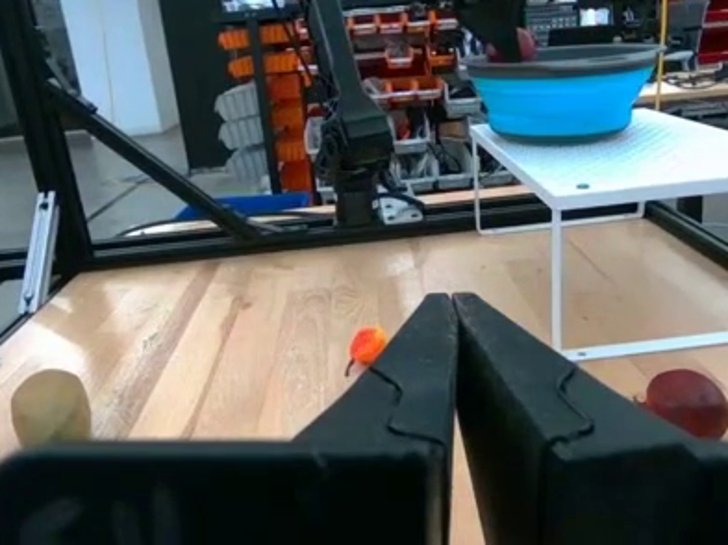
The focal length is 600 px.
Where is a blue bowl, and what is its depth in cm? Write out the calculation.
Location: (562, 97)
Edges: (478, 91), (640, 91)
Size in pixels = 640 - 478 = 162 px
Physical size ≈ 14.7 cm
Depth = focal length × physical size / size in pixels = 600 × 14.7 / 162 = 54.4 cm
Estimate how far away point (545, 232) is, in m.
0.74
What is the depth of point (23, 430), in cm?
39.4
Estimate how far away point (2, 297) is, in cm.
285.8
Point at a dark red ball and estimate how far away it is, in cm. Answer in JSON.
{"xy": [686, 397], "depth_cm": 35.1}
